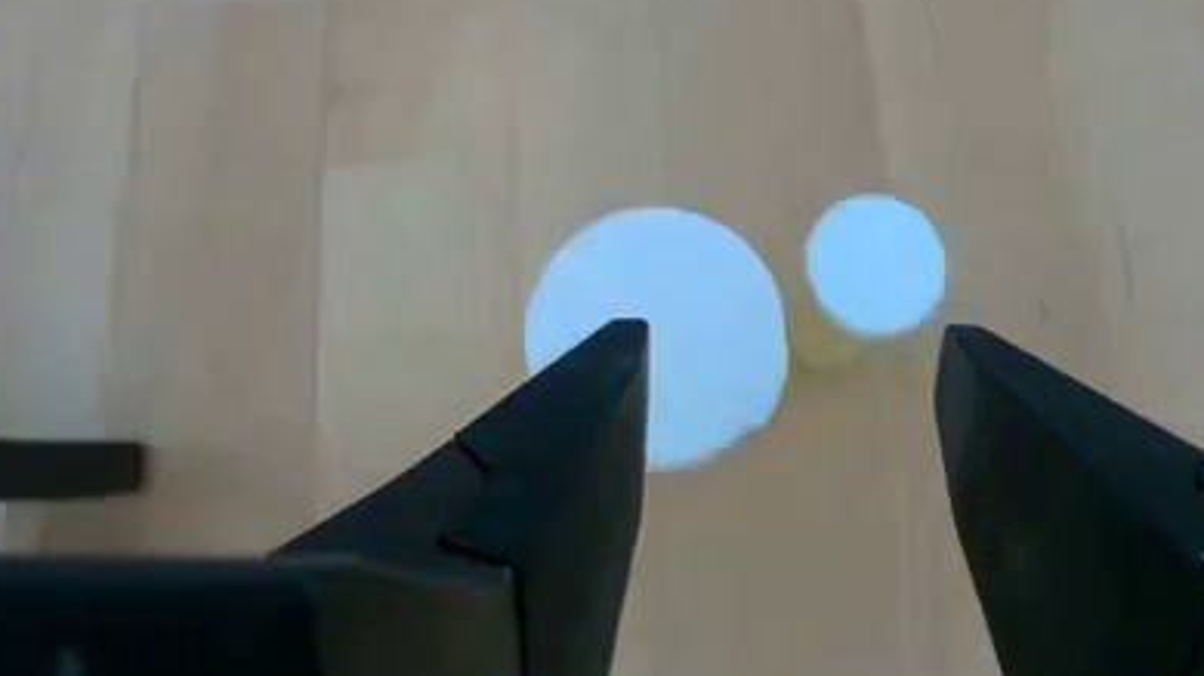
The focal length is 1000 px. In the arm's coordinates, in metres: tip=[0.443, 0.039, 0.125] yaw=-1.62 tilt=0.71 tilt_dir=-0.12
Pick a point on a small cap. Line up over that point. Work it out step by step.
Small cap: at (875, 263)
Spot straight below the gripper: (749, 439)
Error right in the image ≈ 0.024 m
Error up in the image ≈ 0.032 m
Image right, in the arm's axes = (cos(yaw), sin(yaw)) = (cos(-1.62), sin(-1.62)) = (-0.049, -0.999)
Image up, in the arm's axes = (-sin(yaw), cos(yaw)) = (0.999, -0.049)
Move = error right × image right + error up × image up = 0.024 × (-0.049, -0.999) + 0.032 × (0.999, -0.049) = (0.031, -0.026) m
Goal = tip + move = (0.443, 0.039) + (0.031, -0.026) = (0.474, 0.013) m
Length of the move = √(0.031² + (-0.026)²) = 0.040 m
Lined up before moving (within 0.02 m)? 0.040 ≥ 0.02, so no
